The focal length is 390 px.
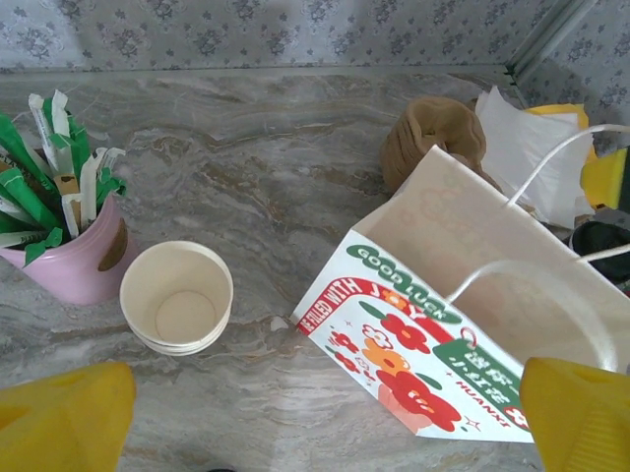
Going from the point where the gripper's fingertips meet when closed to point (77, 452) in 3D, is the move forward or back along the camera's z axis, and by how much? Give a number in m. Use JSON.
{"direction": "back", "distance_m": 0.019}

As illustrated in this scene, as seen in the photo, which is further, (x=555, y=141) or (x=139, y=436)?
(x=555, y=141)

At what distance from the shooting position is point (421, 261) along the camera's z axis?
0.337m

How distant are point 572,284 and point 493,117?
454 millimetres

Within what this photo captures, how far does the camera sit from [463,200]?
0.942 feet

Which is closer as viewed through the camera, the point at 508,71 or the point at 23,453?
the point at 23,453

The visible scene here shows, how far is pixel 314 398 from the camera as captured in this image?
456 millimetres

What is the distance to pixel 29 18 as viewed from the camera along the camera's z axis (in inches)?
19.59

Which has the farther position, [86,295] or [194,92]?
[194,92]

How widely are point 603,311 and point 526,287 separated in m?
0.052

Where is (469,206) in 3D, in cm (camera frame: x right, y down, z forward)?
(11.1, -2.3, 28.7)

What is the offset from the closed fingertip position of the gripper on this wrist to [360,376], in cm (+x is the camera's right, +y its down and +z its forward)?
(4.6, 12.7, 35.6)

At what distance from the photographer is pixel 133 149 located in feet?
1.751

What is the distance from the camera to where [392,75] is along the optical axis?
722 millimetres

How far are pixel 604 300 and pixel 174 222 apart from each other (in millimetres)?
461

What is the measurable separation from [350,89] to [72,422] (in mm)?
682

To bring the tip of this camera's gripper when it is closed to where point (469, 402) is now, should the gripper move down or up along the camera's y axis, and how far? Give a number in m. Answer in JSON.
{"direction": "down", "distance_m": 0.095}

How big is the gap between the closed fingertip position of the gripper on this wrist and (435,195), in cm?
23.5

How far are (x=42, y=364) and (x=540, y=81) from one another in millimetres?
995

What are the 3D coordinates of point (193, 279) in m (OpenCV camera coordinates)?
(-0.129, 0.044, 0.394)

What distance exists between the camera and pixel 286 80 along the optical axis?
65.5 cm

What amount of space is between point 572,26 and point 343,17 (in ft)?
1.530

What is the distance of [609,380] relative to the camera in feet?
0.248

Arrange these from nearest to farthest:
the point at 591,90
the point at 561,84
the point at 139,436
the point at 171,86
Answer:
the point at 139,436
the point at 171,86
the point at 591,90
the point at 561,84

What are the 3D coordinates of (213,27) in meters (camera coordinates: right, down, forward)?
(-0.162, -0.318, 0.580)

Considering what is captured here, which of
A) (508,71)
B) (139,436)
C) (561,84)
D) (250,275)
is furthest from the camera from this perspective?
(508,71)

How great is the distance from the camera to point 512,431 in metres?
0.287
